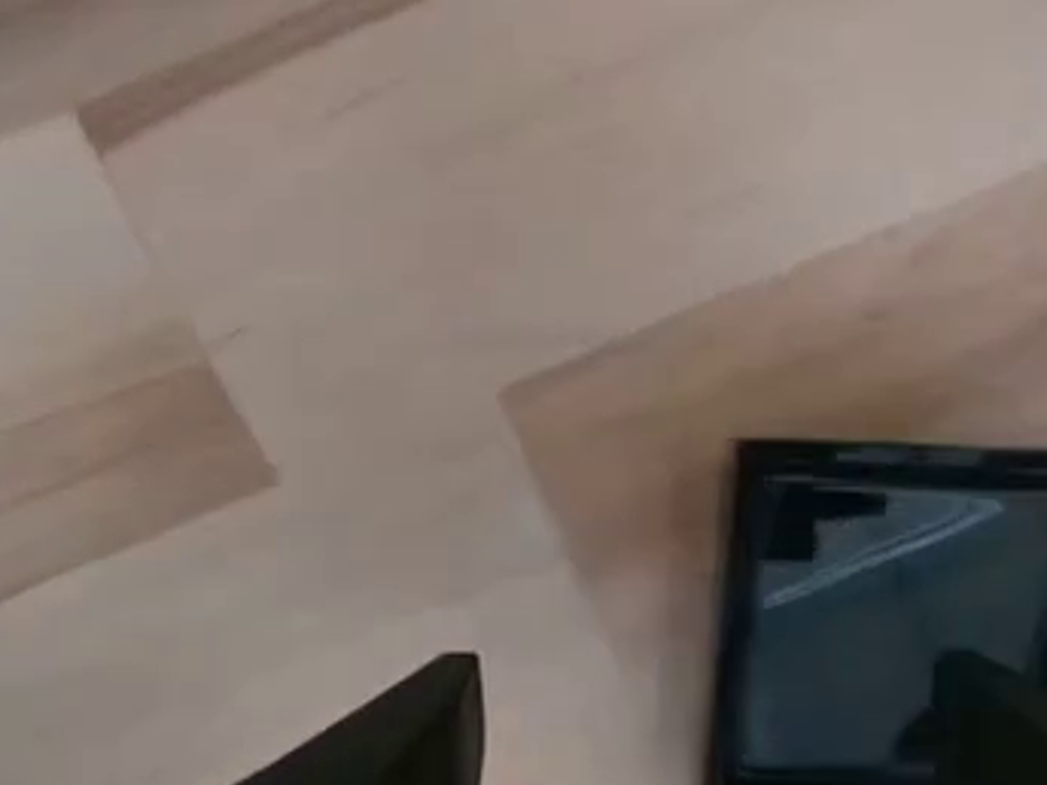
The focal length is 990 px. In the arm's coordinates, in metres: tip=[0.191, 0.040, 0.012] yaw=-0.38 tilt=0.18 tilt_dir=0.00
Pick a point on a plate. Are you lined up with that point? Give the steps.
Plate: at (862, 631)
Spot straight below the gripper: (671, 625)
Error right in the picture ~ 0.021 m
Error up in the picture ~ 0.004 m
Picture right, in the arm's axes = (cos(yaw), sin(yaw)) = (cos(-0.38), sin(-0.38)) = (0.929, -0.371)
Picture up, in the arm's axes = (-sin(yaw), cos(yaw)) = (0.371, 0.929)
Move = error right * picture right + error up * picture up = 0.021 * (0.929, -0.371) + 0.004 * (0.371, 0.929) = (0.021, -0.004) m
Target = tip + move = (0.191, 0.040) + (0.021, -0.004) = (0.212, 0.036) m
Length of the move = sqrt(0.021**2 + (-0.004)**2) = 0.021 m
Lined up (within 0.02 m)? 0.021 >= 0.02, so no
